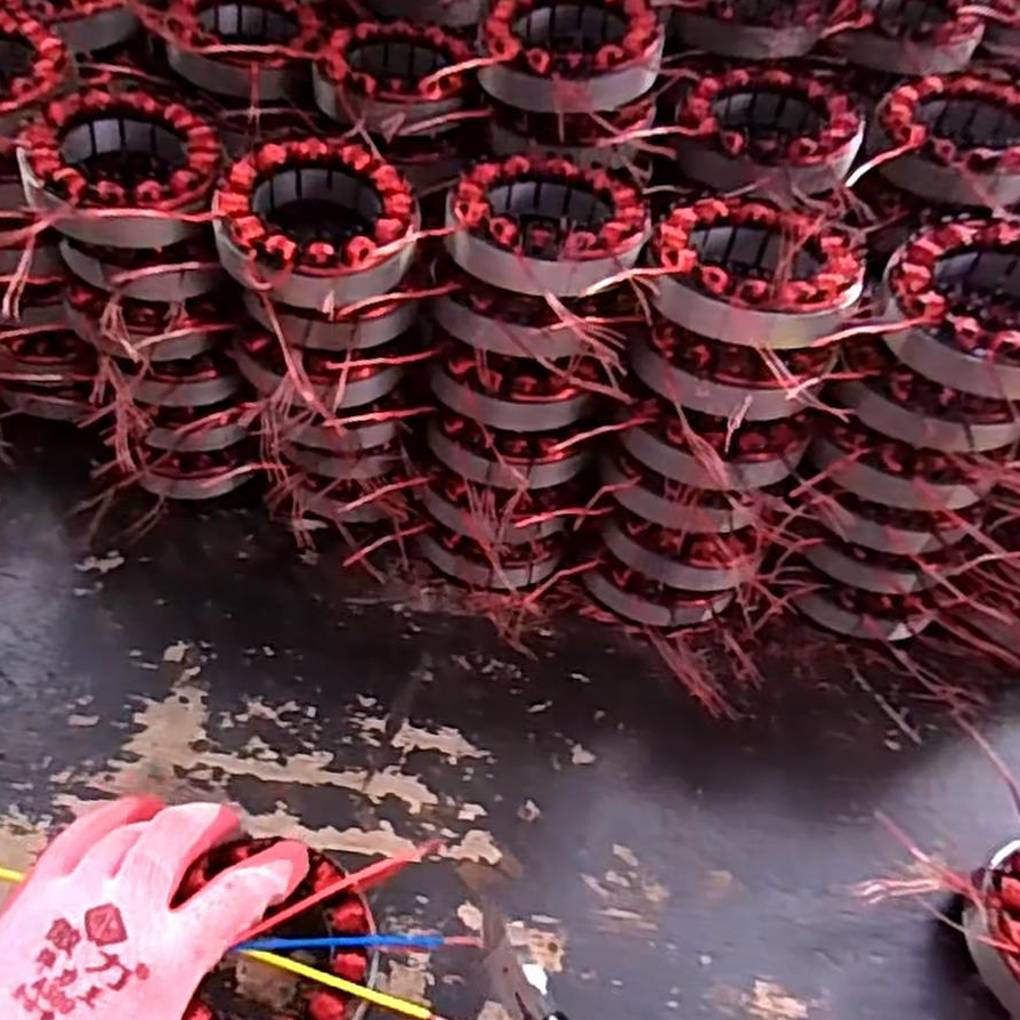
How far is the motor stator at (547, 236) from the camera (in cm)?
40.7
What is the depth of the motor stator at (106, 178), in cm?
40.7
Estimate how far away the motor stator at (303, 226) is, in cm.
39.6
